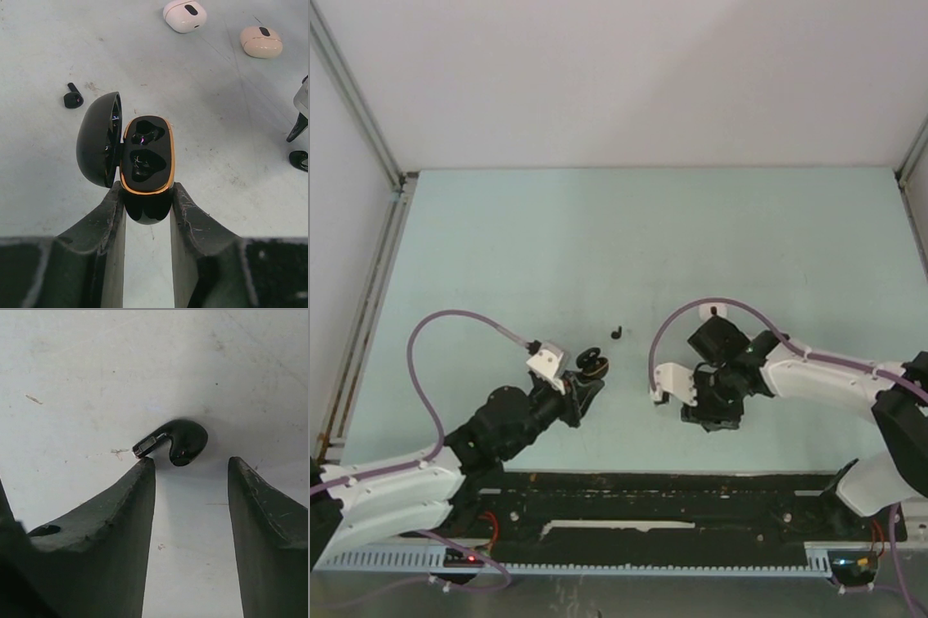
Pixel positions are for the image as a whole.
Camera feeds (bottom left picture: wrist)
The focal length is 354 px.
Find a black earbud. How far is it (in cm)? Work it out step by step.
Pixel: (181, 441)
Endpoints: (159, 427), (186, 465)
Apparent span = sqrt((186 - 159)^2 + (465 - 427)^2) = 47 px
Real span: about 2.0 cm
Depth = focal length * real span / apparent span = 354 * 2.0 / 47 = 15.1 cm
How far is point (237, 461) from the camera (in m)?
0.133
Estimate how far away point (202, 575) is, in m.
0.186
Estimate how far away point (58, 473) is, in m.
0.157
